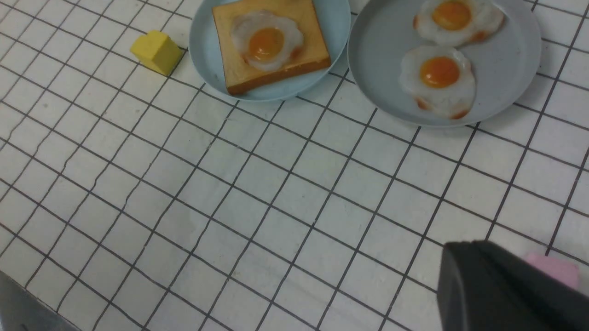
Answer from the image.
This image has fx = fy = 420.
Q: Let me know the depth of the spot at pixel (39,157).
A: about 49.3cm
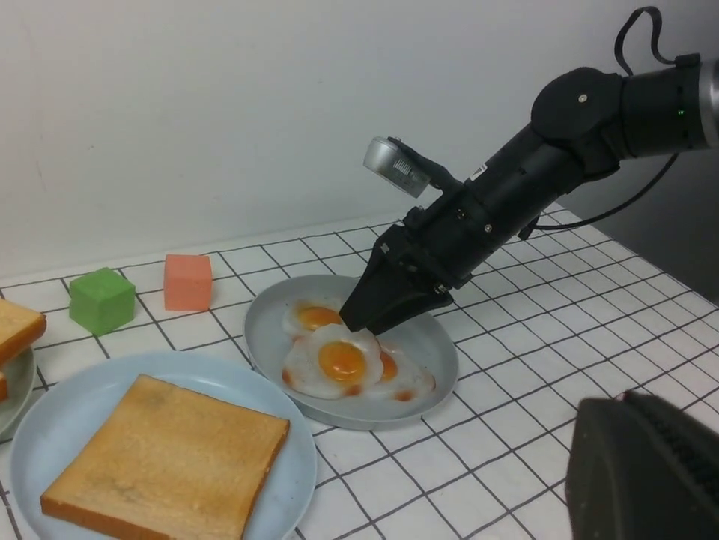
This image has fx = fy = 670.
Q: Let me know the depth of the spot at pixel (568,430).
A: about 56.9cm
